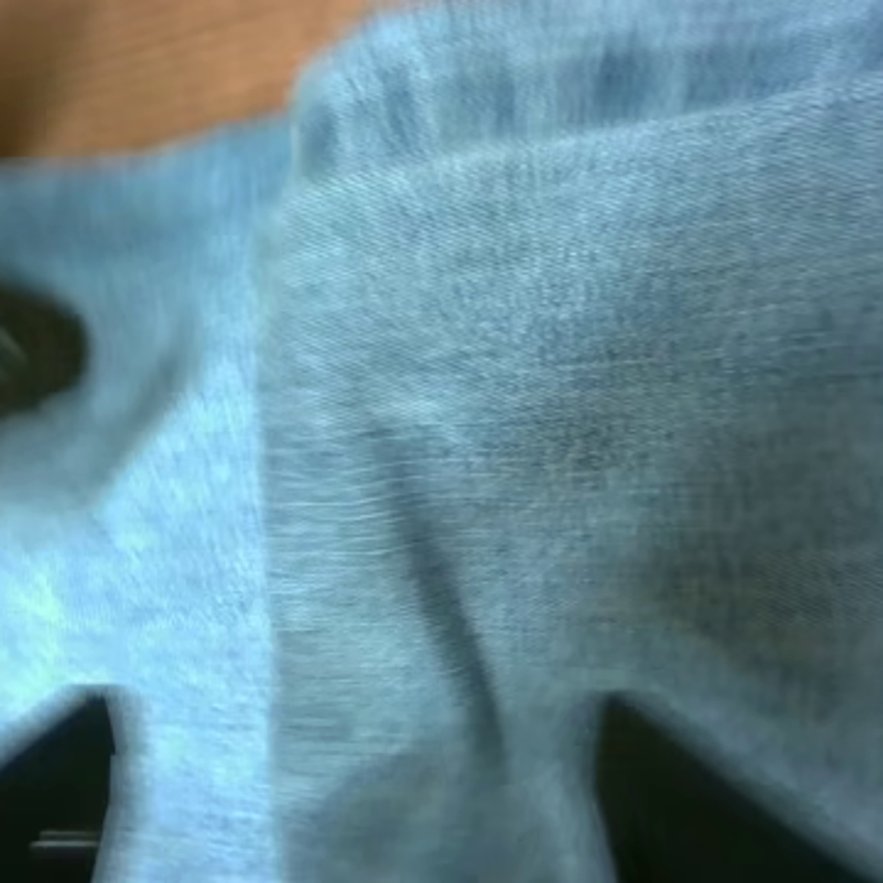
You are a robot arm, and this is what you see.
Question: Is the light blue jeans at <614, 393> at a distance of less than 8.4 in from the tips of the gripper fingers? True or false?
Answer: True

